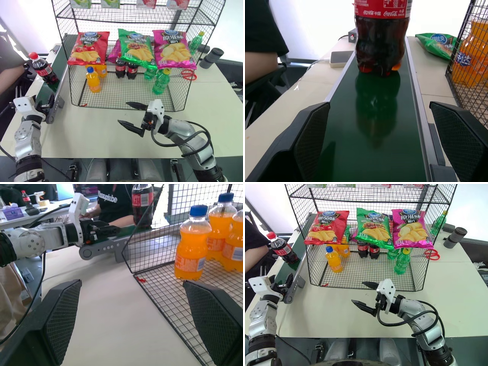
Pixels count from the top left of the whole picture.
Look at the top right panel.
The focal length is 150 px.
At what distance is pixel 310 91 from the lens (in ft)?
0.973

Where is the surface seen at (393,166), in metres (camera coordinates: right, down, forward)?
(0.017, 0.048, 0.095)

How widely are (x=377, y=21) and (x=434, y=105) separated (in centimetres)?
11.0

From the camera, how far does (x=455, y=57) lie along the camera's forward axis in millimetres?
299

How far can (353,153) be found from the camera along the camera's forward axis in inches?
3.90

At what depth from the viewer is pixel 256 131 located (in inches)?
8.43

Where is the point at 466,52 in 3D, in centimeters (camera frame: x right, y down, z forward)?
(18.0, -7.1, 26.6)

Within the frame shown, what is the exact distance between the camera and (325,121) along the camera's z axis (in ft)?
0.301

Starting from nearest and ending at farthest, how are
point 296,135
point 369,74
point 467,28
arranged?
point 296,135, point 369,74, point 467,28

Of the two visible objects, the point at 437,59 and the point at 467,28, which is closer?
the point at 467,28

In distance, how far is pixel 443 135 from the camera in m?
0.085

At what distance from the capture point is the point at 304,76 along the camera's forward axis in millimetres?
345

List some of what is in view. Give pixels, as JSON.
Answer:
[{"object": "green conveyor", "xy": [374, 125]}]

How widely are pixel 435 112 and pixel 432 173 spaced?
0.037 m

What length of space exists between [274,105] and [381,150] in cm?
23.3

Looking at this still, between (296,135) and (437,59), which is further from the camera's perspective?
(437,59)

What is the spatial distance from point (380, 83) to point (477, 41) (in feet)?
0.626

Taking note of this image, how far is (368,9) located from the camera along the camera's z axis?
0.509ft
